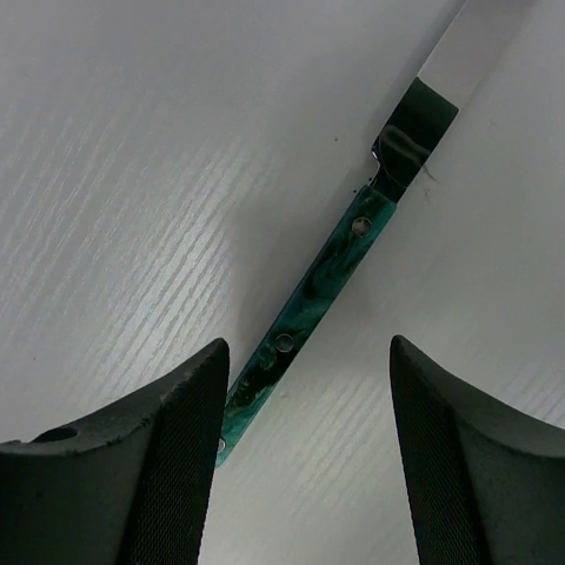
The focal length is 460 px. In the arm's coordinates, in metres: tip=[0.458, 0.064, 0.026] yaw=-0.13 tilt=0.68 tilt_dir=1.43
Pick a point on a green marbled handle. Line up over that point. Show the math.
Green marbled handle: pixel (370, 211)
Spot straight below the gripper: (305, 335)
Error right in the picture ≈ 0.021 m
Error up in the picture ≈ 0.042 m
Picture right, in the arm's axes = (cos(yaw), sin(yaw)) = (cos(-0.13), sin(-0.13)) = (0.992, -0.130)
Picture up, in the arm's axes = (-sin(yaw), cos(yaw)) = (0.130, 0.992)
Move = error right × picture right + error up × picture up = 0.021 × (0.992, -0.130) + 0.042 × (0.130, 0.992) = (0.026, 0.039) m
Target = tip + move = (0.458, 0.064) + (0.026, 0.039) = (0.484, 0.103) m
Length of the move = √(0.026² + 0.039²) = 0.047 m
Lined up before moving (within 0.02 m)? 0.047 ≥ 0.02, so no
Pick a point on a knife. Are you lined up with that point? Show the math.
Knife: pixel (470, 47)
Spot straight below the gripper: (305, 335)
Error right in the picture ≈ 0.052 m
Error up in the picture ≈ 0.091 m
Picture right, in the arm's axes = (cos(yaw), sin(yaw)) = (cos(-0.13), sin(-0.13)) = (0.992, -0.130)
Picture up, in the arm's axes = (-sin(yaw), cos(yaw)) = (0.130, 0.992)
Move = error right × picture right + error up × picture up = 0.052 × (0.992, -0.130) + 0.091 × (0.130, 0.992) = (0.063, 0.084) m
Target = tip + move = (0.458, 0.064) + (0.063, 0.084) = (0.521, 0.148) m
Length of the move = √(0.063² + 0.084²) = 0.105 m
Lined up (within 0.02 m)? 0.105 ≥ 0.02, so no
